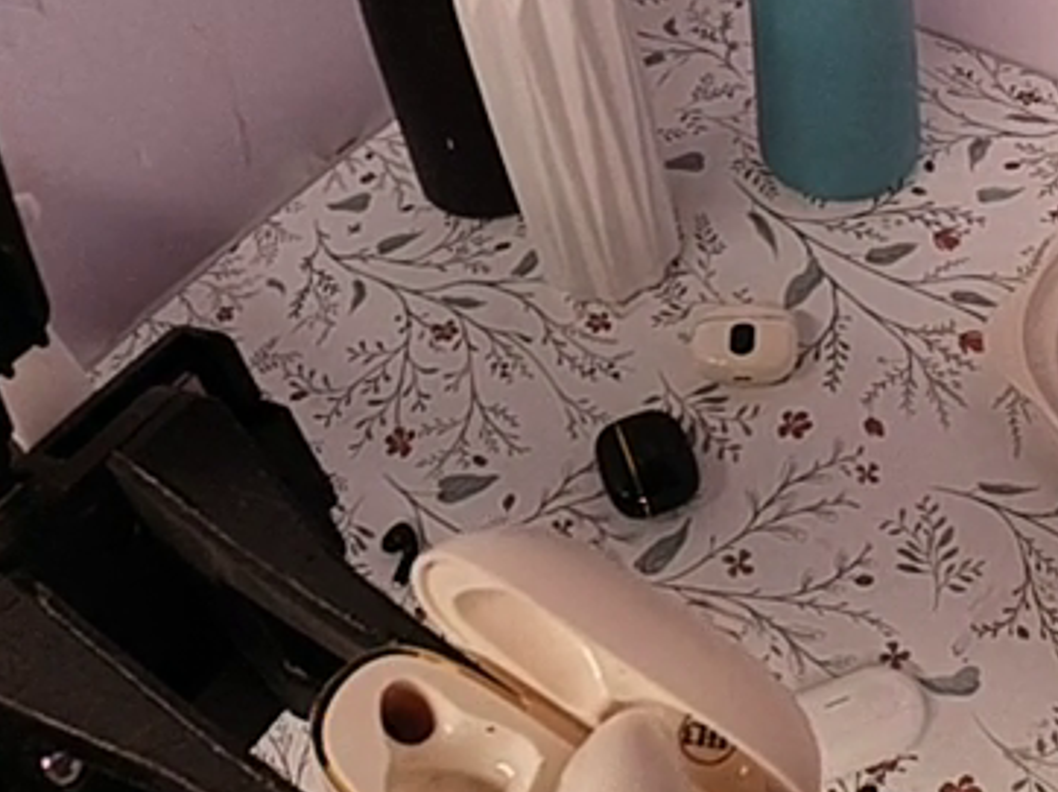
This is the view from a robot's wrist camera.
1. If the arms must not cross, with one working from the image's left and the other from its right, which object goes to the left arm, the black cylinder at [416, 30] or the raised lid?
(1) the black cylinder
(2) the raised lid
1
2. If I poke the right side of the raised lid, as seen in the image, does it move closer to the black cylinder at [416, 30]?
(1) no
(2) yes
2
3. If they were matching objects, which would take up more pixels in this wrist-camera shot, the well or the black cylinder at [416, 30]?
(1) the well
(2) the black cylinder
1
